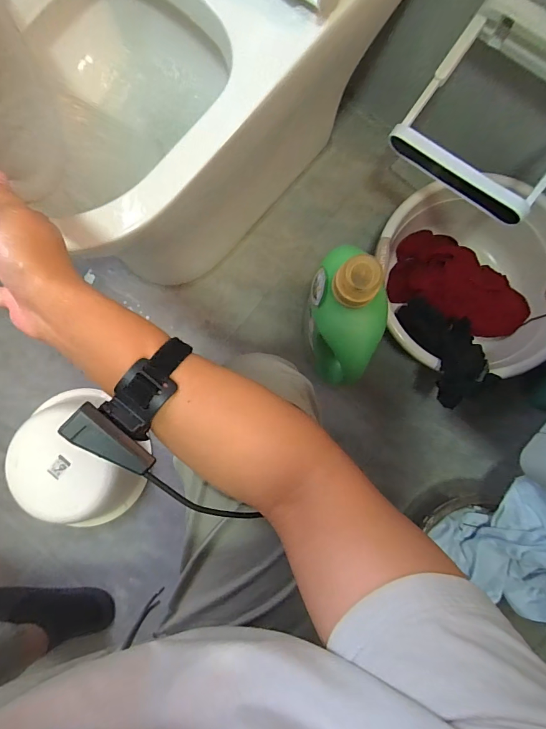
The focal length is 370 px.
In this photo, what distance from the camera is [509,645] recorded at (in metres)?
0.196

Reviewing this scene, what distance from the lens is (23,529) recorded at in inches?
30.88

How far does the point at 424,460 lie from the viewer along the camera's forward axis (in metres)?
0.815

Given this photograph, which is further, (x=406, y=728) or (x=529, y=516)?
(x=529, y=516)

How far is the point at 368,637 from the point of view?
0.202 m

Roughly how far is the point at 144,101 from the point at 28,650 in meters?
0.923

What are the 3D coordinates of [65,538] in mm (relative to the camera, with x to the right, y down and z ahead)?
(-440, 370, 784)

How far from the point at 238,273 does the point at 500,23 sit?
57.2cm

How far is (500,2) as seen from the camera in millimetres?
501

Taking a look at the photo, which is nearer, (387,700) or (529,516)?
(387,700)

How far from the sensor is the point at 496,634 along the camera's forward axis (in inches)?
7.82

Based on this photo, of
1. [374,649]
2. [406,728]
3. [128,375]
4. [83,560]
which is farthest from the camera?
[83,560]

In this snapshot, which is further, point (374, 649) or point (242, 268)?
point (242, 268)

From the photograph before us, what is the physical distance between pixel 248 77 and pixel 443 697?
1.847 feet

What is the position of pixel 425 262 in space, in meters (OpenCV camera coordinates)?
(0.317, -0.212, 0.768)

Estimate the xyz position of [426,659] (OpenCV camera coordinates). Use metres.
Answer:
(0.075, 0.143, 0.180)

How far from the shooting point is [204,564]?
0.405 metres

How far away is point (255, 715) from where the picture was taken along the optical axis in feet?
0.666

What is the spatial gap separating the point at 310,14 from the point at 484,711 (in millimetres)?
620

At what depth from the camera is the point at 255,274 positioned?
0.821 m

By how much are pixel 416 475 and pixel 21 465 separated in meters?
0.801

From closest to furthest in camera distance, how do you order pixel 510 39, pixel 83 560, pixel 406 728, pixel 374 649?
pixel 406 728
pixel 374 649
pixel 510 39
pixel 83 560

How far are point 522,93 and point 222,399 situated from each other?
0.813 metres
